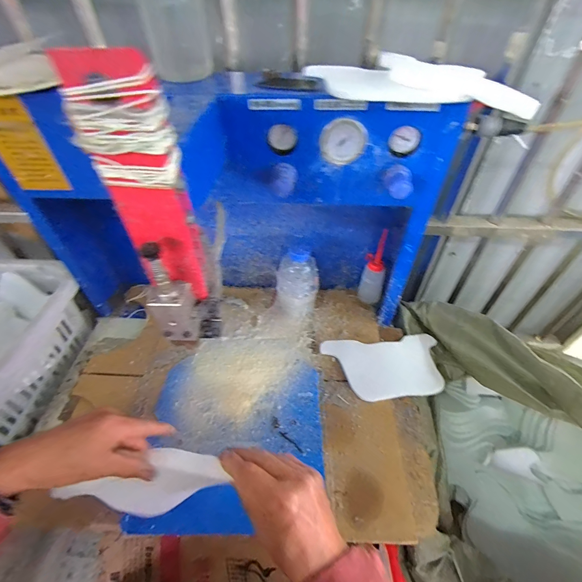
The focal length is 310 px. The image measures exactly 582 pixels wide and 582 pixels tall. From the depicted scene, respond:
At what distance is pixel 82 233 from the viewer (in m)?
0.605

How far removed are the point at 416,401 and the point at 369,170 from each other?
0.424m

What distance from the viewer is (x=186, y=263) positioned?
1.059ft

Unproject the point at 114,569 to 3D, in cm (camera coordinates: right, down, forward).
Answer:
(-25.8, 40.8, 45.1)

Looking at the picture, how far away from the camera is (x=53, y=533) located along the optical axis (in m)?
0.666

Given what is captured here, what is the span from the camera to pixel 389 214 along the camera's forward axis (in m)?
0.605

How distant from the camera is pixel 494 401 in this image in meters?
0.790

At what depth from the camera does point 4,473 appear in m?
0.283

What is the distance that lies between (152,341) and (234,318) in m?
0.179

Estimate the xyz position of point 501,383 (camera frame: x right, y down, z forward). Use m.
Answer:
(0.431, 0.189, 0.632)

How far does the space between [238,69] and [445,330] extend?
25.35 inches

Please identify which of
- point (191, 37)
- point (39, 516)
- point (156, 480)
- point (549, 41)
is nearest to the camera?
point (156, 480)

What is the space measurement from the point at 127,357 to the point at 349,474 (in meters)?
0.481

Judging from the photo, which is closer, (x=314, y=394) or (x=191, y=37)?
(x=191, y=37)

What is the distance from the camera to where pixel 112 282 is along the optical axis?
0.710 meters

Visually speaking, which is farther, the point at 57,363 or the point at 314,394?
the point at 57,363

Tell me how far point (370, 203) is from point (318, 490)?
0.384 meters

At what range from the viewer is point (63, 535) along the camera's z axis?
683mm

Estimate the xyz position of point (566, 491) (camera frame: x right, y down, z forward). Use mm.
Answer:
(581, 422, 650)

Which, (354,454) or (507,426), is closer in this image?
(354,454)

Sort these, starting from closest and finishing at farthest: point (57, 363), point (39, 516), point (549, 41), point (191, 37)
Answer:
point (191, 37) < point (549, 41) < point (39, 516) < point (57, 363)

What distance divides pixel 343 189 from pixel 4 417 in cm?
70.8

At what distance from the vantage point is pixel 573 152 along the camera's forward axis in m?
0.557
